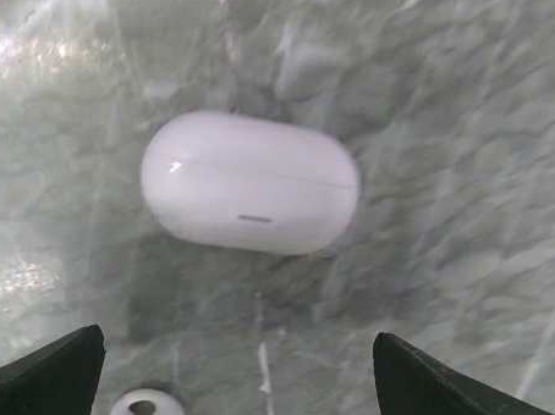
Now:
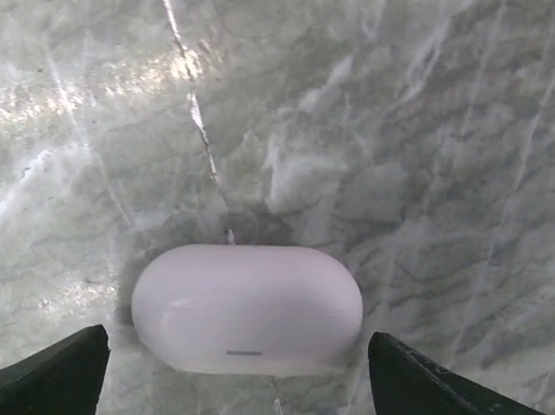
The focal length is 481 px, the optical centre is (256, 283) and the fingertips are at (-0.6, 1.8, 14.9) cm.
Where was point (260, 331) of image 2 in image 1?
[275, 194]
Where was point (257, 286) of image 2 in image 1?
[274, 153]
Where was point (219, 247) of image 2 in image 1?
[238, 117]
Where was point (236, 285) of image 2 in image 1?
[254, 150]
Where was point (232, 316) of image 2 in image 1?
[249, 180]
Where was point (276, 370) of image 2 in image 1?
[275, 246]
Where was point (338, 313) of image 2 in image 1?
[343, 185]
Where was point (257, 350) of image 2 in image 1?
[267, 217]
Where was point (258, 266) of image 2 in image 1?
[274, 137]
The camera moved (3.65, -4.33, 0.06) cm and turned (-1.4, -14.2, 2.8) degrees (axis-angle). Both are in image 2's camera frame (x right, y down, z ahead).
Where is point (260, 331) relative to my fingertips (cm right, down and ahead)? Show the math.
Match in image 1: (275, 194)
Lens distortion: small
Corrected for the turn = (275, 194) rotated by (1.4, 14.2, -2.8) degrees = (394, 174)
Shift in y = 174 - 331 = -157 px
Pixels from centre = 174 - 283 = -109 px
Depth = (focal length * move down - pixels from centre * move ahead) / shift = (481 * (-4.33) - (-109) * 0.06) / (-157) = (-2082.73 - (-6.54)) / (-157) = -2076.19 / (-157) = 13.2 cm
Right of the camera = (x - centre x) * depth / focal length = (260 - 256) * 13.2 / 481 = 0.1 cm
Down from the camera = (y - centre y) * depth / focal length = (331 - 283) * 13.2 / 481 = 1.3 cm
From the fingertips = (right, down, depth) - fingertips = (0.1, 1.3, 13.2) - (-0.6, 1.8, 14.9) = (0.7, -0.5, -1.7) cm
Between the fingers? maybe
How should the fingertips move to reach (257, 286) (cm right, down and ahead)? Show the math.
Match in image 1: (274, 153)
Lens distortion: small
Corrected for the turn = (274, 153) rotated by (1.4, 14.2, -2.8) degrees = (390, 131)
Shift in y = 131 - 286 = -155 px
Pixels from centre = 131 - 283 = -152 px
Depth = (focal length * move down - pixels from centre * move ahead) / shift = (481 * (-4.33) - (-152) * 0.06) / (-155) = (-2082.73 - (-9.12)) / (-155) = -2073.61 / (-155) = 13.4 cm
Right of the camera = (x - centre x) * depth / focal length = (257 - 256) * 13.4 / 481 = 0.0 cm
Down from the camera = (y - centre y) * depth / focal length = (286 - 283) * 13.4 / 481 = 0.1 cm
From the fingertips = (right, down, depth) - fingertips = (0.0, 0.1, 13.4) - (-0.6, 1.8, 14.9) = (0.6, -1.7, -1.5) cm
Between the fingers? no
